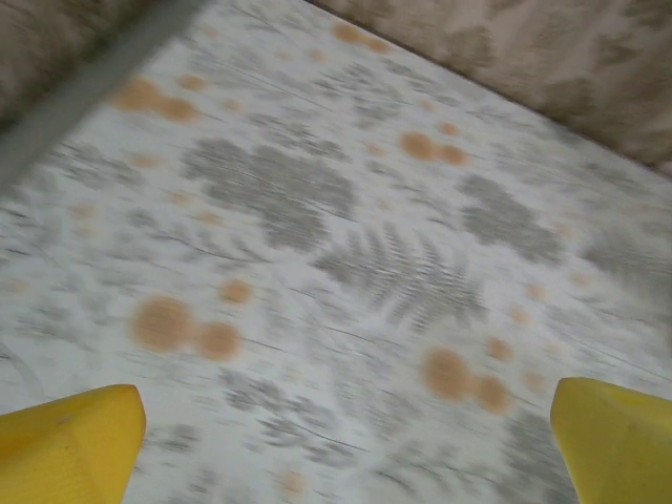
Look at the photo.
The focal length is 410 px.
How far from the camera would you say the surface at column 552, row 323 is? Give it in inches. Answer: about 15 inches
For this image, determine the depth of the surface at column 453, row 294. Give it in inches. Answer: about 14 inches
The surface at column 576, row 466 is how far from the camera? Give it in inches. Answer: about 3 inches
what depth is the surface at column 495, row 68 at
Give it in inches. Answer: about 20 inches
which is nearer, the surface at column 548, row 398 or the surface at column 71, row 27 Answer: the surface at column 548, row 398
